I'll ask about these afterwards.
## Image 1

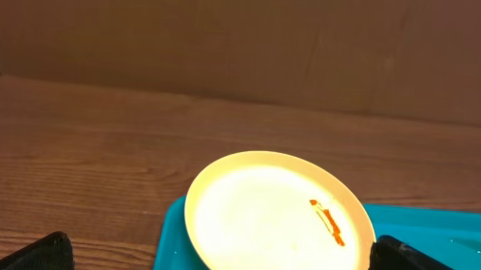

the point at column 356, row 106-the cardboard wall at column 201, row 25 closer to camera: The cardboard wall at column 201, row 25
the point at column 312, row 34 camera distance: 21.8 inches
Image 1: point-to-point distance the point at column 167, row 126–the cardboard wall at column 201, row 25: 7.6 inches
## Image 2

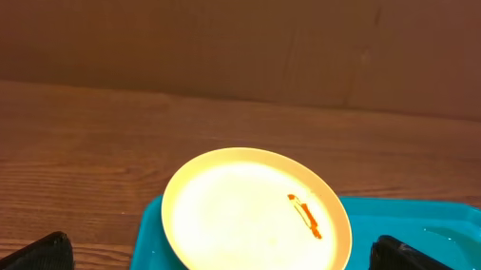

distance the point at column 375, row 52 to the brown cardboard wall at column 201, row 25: 12.8 inches
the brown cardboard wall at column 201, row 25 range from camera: 21.2 inches
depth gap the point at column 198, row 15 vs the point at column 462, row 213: 5.8 inches
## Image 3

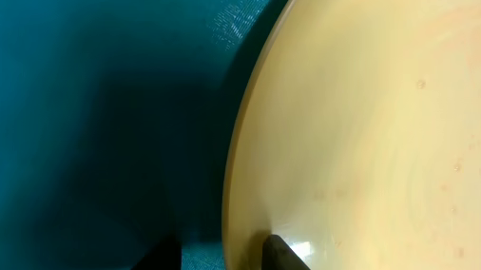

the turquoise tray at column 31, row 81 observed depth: 3.1 inches
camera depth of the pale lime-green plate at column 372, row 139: 3.9 inches
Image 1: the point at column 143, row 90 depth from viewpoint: 23.5 inches
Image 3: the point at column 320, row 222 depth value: 4.0 inches
